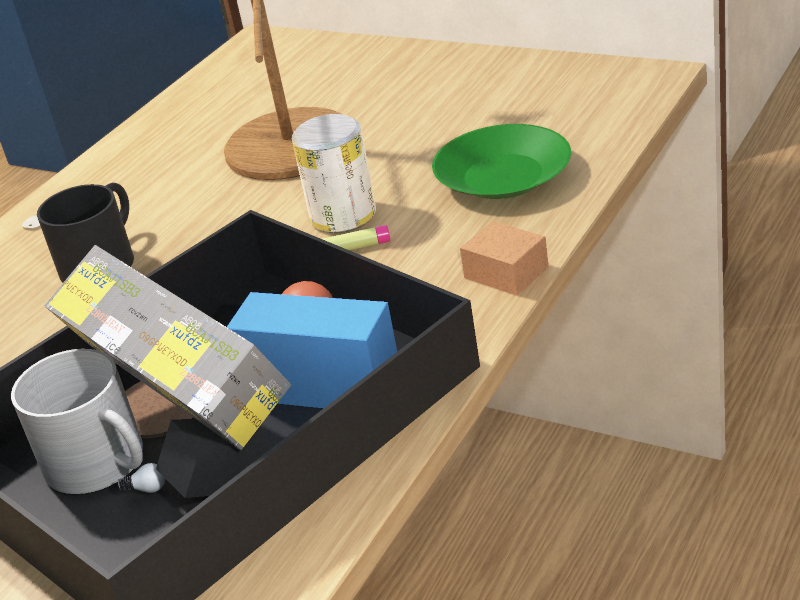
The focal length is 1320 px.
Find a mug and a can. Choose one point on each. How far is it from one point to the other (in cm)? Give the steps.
Mug: at (81, 433), depth ~ 110.5 cm
Can: at (334, 173), depth ~ 138.8 cm
Offset across the image ~ 31.3 cm
Depth offset = 138.8 - 110.5 = 28.3 cm
Distance = sqrt(offset across the image**2 + depth offset**2) = sqrt(31.3**2 + 28.3**2) = 42.2 cm
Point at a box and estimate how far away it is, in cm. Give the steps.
Position in the image: (317, 341)
Opposite edges: (307, 406), (314, 297)
Size in the image = sqrt((314 - 307)**2 + (406 - 297)**2) = 109 px
True size ~ 9.9 cm
Distance = focal length * true size / size in the image = 1320 * 9.9 / 109 = 119.9 cm
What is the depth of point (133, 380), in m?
1.269
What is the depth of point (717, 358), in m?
1.888
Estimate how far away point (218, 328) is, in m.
1.067
